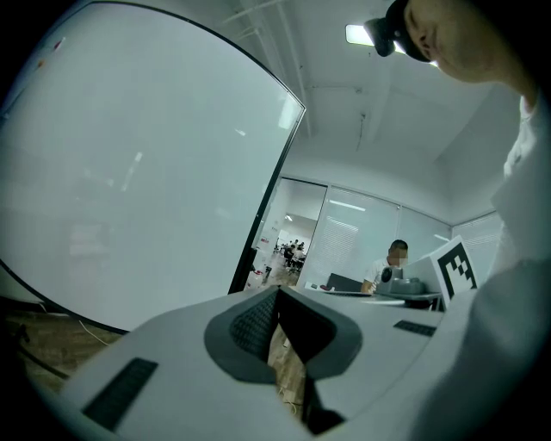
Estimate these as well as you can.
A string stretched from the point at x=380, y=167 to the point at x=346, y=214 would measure 116 centimetres.
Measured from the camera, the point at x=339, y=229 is 188 centimetres away.
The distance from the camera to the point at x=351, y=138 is 215 centimetres.
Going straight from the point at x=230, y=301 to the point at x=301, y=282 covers 203 centimetres.
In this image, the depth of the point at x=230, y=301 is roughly 8 centimetres.
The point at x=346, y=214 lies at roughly 190 centimetres from the camera.
